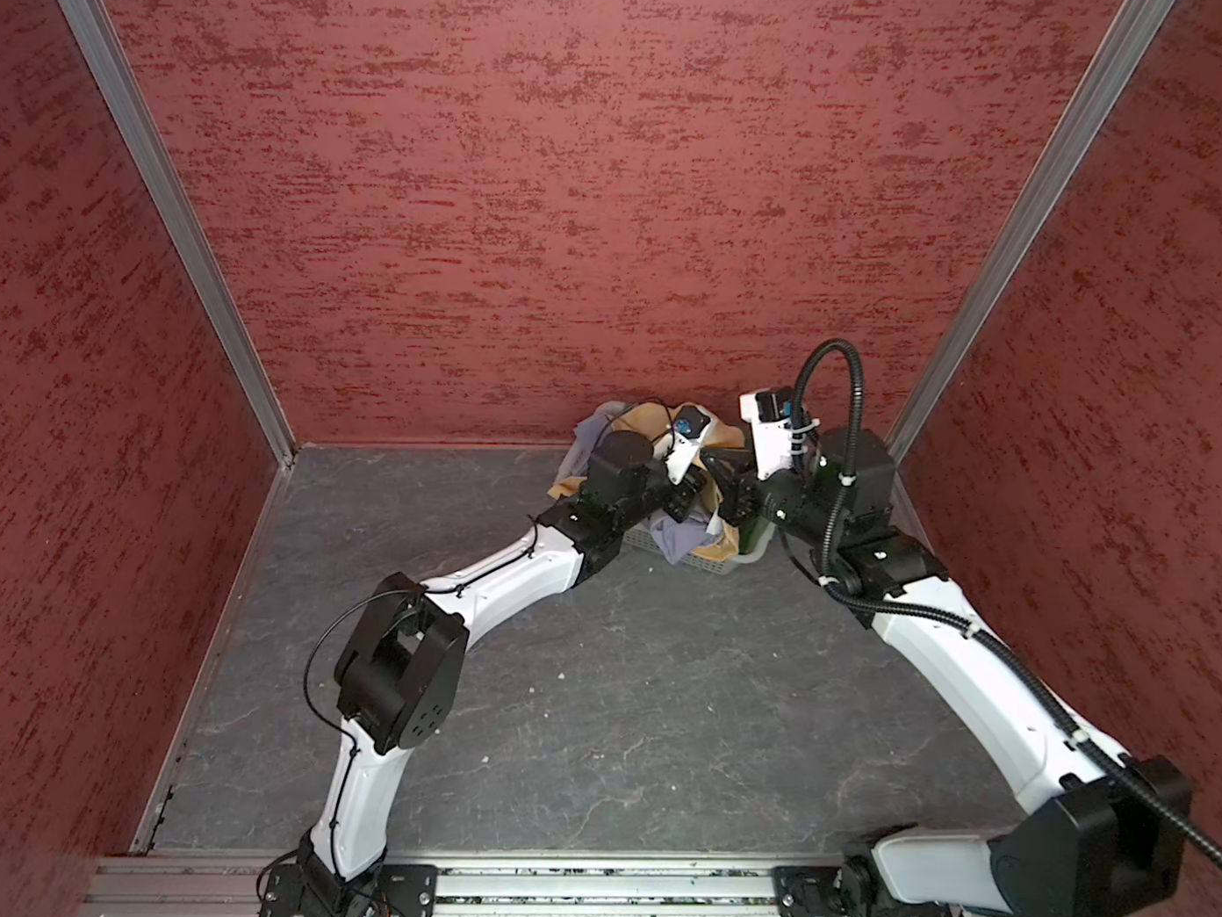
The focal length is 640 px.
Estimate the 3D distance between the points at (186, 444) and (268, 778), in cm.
49.9
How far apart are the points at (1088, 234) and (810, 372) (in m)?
0.58
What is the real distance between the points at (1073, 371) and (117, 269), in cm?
126.2
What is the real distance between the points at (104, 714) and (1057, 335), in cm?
134.5
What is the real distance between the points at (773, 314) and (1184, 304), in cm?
49.5
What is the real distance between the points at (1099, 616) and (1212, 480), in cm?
21.5
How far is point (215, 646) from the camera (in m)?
1.02
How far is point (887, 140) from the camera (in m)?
0.85
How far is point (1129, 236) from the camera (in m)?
0.78
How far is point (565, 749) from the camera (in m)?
0.88
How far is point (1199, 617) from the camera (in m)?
0.68
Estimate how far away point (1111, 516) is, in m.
0.79
